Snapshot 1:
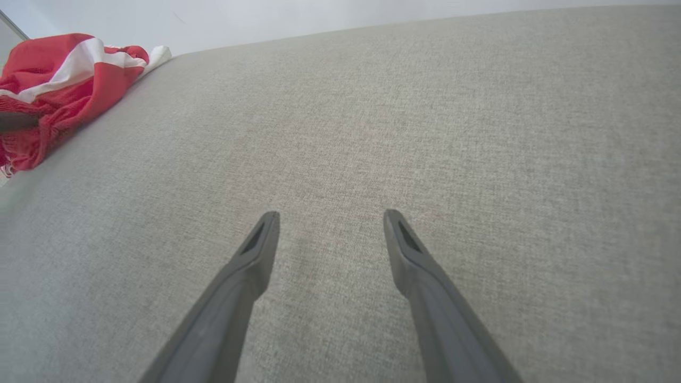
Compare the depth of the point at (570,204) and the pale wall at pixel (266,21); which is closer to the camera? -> the point at (570,204)
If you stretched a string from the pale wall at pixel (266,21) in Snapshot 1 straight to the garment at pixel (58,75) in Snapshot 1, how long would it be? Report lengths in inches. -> approx. 13.8 inches
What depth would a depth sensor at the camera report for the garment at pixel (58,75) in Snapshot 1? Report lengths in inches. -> approx. 12.0 inches
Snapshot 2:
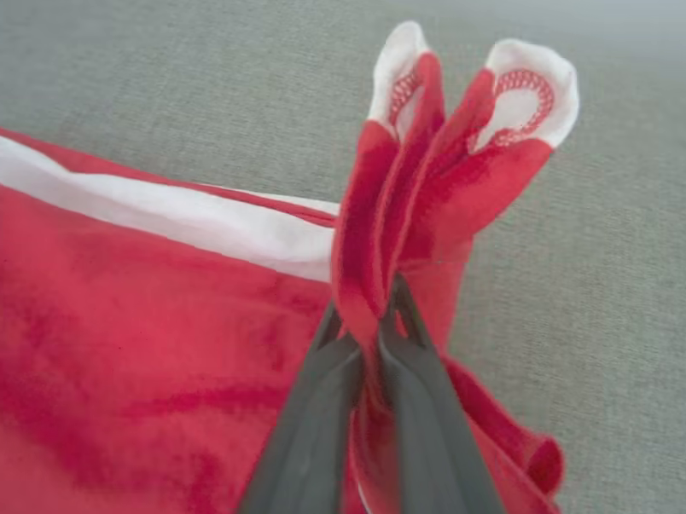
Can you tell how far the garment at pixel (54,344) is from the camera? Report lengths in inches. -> approx. 6.0 inches
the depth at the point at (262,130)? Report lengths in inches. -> approx. 8.1 inches
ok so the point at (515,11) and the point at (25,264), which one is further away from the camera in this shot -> the point at (515,11)
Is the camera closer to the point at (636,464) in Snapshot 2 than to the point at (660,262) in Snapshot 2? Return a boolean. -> true
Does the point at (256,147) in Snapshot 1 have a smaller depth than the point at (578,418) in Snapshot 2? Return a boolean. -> false
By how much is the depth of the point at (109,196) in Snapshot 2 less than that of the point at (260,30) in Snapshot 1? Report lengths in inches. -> 13.9 inches
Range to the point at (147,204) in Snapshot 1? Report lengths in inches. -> approx. 7.3 inches
